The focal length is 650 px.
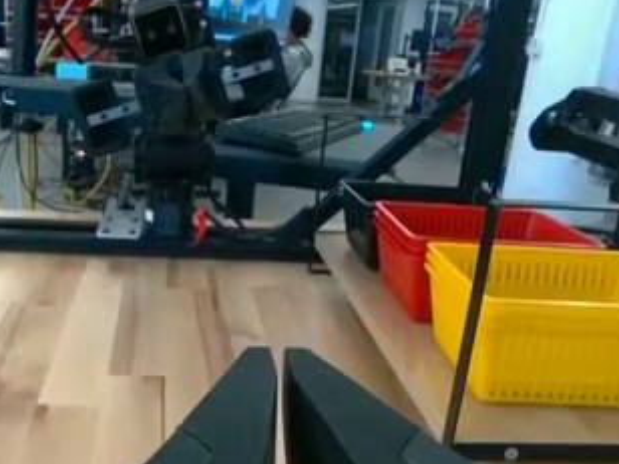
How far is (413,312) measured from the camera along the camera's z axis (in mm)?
503

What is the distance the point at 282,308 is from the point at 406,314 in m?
0.096

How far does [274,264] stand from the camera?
57.6 centimetres

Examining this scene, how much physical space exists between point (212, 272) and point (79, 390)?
0.198m

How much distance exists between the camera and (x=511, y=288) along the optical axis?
506mm

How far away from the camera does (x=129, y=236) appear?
58.8cm

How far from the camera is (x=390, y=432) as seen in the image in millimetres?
75

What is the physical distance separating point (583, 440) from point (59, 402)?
300mm

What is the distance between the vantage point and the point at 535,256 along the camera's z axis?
0.505m

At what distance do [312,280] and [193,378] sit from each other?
0.184 meters

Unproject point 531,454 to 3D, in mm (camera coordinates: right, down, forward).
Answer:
(123, 126, 380)

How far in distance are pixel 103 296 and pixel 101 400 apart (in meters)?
0.131

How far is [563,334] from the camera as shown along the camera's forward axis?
40.5 centimetres

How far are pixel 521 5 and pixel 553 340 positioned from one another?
1.508 ft

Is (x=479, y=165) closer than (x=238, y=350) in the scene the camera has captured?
No

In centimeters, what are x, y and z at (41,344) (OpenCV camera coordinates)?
(-17.6, 7.4, 40.4)

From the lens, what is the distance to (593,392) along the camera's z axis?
0.420 meters

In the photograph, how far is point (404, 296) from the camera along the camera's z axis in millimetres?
520

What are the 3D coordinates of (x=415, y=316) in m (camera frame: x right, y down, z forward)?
(0.077, 0.064, 0.501)
